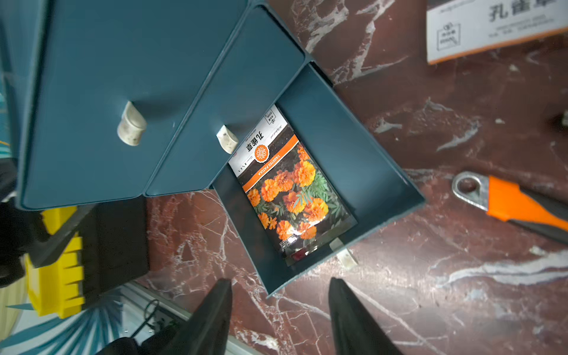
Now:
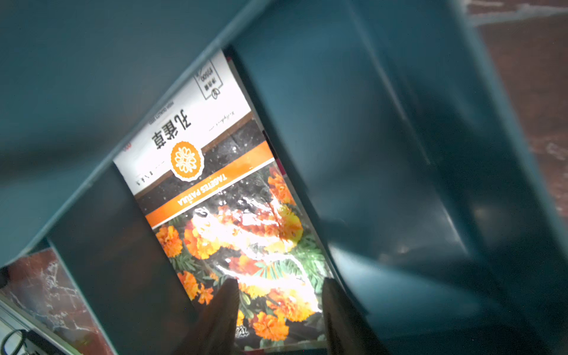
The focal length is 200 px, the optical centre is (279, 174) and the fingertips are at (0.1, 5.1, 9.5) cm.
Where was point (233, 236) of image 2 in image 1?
[284, 184]
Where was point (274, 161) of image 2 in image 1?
[299, 141]
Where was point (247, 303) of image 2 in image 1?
[294, 219]
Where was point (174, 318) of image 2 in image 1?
[256, 246]
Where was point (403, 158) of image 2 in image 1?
[351, 127]
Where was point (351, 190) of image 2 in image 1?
[333, 146]
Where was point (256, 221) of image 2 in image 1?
[294, 173]
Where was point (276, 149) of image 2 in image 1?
[299, 137]
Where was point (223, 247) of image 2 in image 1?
[280, 191]
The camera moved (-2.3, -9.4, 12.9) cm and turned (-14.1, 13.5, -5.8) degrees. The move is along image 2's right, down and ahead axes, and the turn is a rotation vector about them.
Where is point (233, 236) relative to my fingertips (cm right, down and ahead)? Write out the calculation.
In image 1: (284, 184)
Lens distortion: small
Corrected for the turn = (284, 184) rotated by (14.1, -13.5, 5.8) degrees = (237, 132)
Shift in y = 132 - 236 = -104 px
Pixels from centre = 132 - 174 = -42 px
Depth = (focal length * move down - pixels from centre * move ahead) / shift = (200 * (-9.4) - (-42) * 12.9) / (-104) = (-1880 - (-541.8)) / (-104) = -1338.2 / (-104) = 12.9 cm
Right of the camera: about -2.9 cm
Down from the camera: about 3.7 cm
From the fingertips = (right, down, depth) - fingertips = (-2.9, 3.7, 12.9) - (0.1, 5.1, 9.5) = (-3.0, -1.4, 3.4) cm
Would the fingertips close on that exact spot? no
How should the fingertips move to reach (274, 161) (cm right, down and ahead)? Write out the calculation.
In image 1: (299, 141)
Lens distortion: small
Corrected for the turn = (299, 141) rotated by (14.1, -13.5, 5.8) degrees = (257, 87)
Shift in y = 87 - 161 = -74 px
Pixels from centre = 87 - 174 = -87 px
Depth = (focal length * move down - pixels from centre * move ahead) / shift = (200 * (-9.4) - (-87) * 12.9) / (-74) = (-1880 - (-1122.3)) / (-74) = -757.7 / (-74) = 10.2 cm
Right of the camera = (x - centre x) * depth / focal length = (274 - 279) * 10.2 / 200 = -0.3 cm
Down from the camera = (y - centre y) * depth / focal length = (161 - 174) * 10.2 / 200 = -0.7 cm
From the fingertips = (right, down, depth) - fingertips = (-0.3, -0.7, 10.2) - (0.1, 5.1, 9.5) = (-0.4, -5.8, 0.7) cm
Would the fingertips close on that exact spot? no
